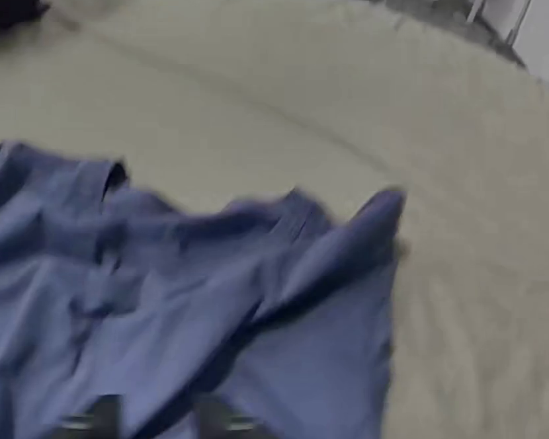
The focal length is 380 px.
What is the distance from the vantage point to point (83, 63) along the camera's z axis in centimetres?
40.4

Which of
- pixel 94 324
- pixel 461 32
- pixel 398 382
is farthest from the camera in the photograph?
pixel 461 32

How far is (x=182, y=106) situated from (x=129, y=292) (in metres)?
0.23

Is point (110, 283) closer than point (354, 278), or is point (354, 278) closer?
point (110, 283)

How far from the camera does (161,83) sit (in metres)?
0.40

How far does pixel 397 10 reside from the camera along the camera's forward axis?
2754 mm

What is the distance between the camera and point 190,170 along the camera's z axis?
1.047 ft

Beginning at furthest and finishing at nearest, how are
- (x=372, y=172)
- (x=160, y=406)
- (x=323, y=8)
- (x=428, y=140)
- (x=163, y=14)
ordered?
(x=323, y=8) → (x=163, y=14) → (x=428, y=140) → (x=372, y=172) → (x=160, y=406)

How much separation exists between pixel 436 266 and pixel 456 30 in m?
3.46

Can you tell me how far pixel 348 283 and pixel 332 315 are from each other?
28 millimetres

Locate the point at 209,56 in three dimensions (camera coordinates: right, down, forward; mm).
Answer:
(-76, -217, 469)

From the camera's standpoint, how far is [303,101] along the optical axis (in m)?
0.44

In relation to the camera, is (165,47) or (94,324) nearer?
(94,324)

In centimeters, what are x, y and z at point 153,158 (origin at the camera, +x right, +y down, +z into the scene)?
(-10.5, -5.5, 31.9)

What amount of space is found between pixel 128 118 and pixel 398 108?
1.151ft

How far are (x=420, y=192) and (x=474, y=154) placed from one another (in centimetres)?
16.5

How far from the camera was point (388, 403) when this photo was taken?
0.23 m

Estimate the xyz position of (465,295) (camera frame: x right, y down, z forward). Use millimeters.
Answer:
(174, 63, 313)

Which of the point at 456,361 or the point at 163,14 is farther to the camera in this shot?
the point at 163,14

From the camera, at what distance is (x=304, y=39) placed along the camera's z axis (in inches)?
22.80

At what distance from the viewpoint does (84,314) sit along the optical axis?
0.657ft

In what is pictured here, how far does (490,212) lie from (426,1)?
12.929 feet

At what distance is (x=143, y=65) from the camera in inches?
16.69
